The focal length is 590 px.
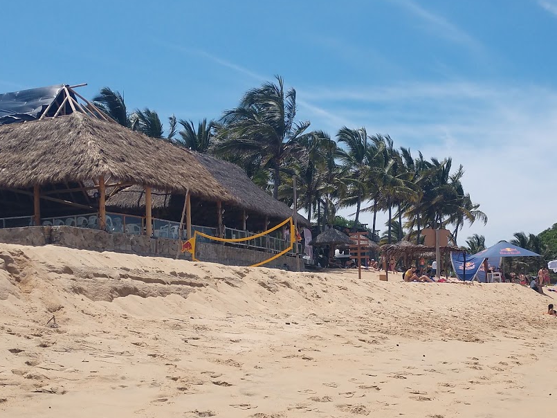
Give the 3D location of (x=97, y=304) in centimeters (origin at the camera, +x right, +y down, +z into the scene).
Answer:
(-226, 125, 789)

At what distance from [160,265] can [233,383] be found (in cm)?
485

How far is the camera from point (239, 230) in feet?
75.4

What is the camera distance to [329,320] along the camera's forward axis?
1012 cm

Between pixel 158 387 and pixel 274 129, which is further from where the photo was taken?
pixel 274 129

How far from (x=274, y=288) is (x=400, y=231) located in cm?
3855

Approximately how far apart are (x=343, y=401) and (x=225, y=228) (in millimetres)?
18008

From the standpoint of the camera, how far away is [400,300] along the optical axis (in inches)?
553

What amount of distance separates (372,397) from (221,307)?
4.67 metres

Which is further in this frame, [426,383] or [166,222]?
[166,222]

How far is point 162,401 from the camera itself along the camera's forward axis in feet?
15.1

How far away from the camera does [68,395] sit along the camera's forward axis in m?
4.50

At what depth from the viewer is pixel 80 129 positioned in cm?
1736

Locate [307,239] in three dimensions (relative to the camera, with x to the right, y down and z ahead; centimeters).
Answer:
(160, 166, 3084)

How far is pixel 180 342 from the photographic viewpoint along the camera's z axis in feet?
22.9

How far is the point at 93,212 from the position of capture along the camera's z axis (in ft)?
69.9

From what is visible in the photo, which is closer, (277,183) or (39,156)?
(39,156)

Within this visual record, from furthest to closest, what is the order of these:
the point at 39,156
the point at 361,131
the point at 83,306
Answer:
1. the point at 361,131
2. the point at 39,156
3. the point at 83,306

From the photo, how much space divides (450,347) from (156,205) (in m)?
16.9

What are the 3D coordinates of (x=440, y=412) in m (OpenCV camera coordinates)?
(1.40, 1.76, 4.79)

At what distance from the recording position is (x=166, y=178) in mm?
17486

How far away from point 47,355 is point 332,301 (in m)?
7.14

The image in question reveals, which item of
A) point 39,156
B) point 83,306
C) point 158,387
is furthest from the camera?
point 39,156
